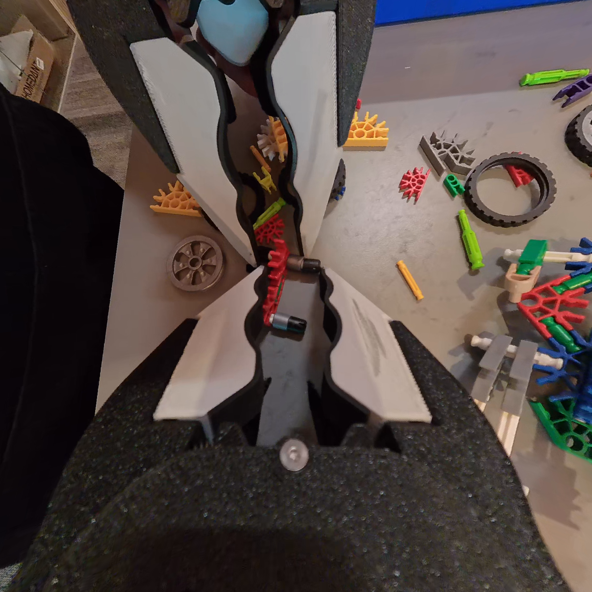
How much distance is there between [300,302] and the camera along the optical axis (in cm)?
15.4

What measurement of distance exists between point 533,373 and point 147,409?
0.18 metres

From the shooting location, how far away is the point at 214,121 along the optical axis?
0.10 m

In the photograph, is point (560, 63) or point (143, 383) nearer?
point (143, 383)

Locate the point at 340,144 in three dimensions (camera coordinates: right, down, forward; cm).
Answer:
(1.9, -6.6, 10.8)

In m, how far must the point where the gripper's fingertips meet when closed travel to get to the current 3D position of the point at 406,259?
0.07

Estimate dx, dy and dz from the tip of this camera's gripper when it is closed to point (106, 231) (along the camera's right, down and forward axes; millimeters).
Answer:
(-137, -32, 27)

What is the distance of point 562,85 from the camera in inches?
6.48

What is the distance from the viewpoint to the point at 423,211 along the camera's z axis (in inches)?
6.21

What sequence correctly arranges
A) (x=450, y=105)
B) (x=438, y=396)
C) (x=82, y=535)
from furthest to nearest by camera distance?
(x=450, y=105) > (x=438, y=396) > (x=82, y=535)

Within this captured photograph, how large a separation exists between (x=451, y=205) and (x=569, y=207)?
64mm

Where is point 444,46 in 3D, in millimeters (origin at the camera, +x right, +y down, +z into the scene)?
(110, -185, 184)

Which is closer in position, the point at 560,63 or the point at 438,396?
the point at 438,396

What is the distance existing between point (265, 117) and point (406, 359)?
0.20m

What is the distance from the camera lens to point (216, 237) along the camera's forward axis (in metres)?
0.17

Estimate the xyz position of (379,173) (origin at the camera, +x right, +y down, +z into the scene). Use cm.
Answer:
(5.6, -8.3, 16.8)

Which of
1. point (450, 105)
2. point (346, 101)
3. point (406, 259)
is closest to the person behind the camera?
point (346, 101)

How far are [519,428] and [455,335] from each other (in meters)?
0.05

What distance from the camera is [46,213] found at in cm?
14.1

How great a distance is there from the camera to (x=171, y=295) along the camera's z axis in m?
0.17

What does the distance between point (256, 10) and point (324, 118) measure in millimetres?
44

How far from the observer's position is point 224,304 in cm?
10.2

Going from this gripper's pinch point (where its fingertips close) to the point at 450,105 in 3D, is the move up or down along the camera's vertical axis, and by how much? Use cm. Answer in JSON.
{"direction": "up", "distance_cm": 11.8}

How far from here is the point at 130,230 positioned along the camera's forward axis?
18.2 centimetres

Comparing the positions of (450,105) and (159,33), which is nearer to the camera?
(159,33)

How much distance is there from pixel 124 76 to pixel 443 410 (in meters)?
0.14

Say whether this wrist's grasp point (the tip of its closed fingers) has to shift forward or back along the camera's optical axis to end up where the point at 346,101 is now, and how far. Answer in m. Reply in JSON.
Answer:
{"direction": "back", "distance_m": 0.054}
